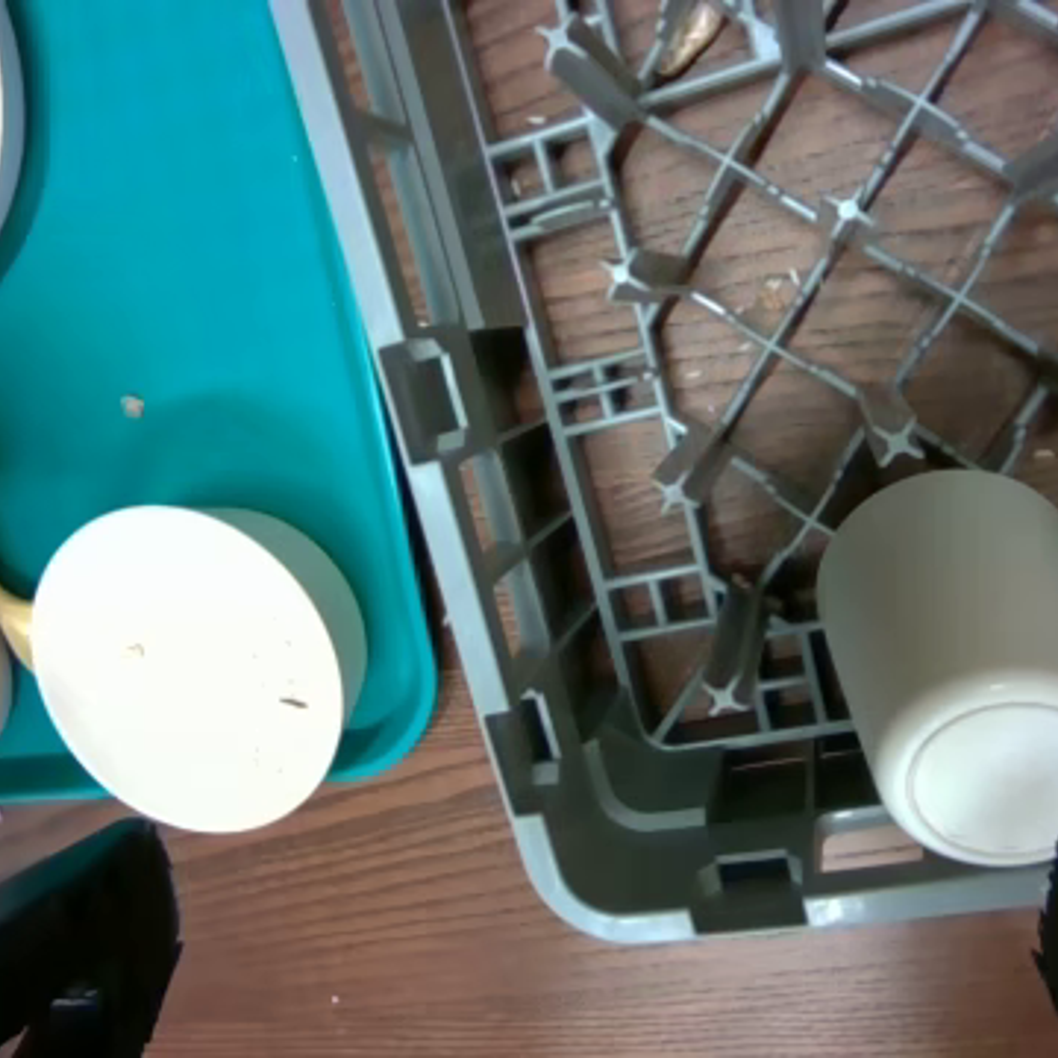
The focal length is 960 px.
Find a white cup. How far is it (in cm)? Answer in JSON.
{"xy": [962, 618], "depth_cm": 21.3}
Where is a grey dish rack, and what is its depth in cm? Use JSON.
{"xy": [677, 818], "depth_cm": 28.4}
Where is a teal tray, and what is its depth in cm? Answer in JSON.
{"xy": [160, 295], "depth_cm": 34.3}
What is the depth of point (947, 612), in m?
0.216
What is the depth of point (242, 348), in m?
0.341
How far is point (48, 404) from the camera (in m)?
0.365
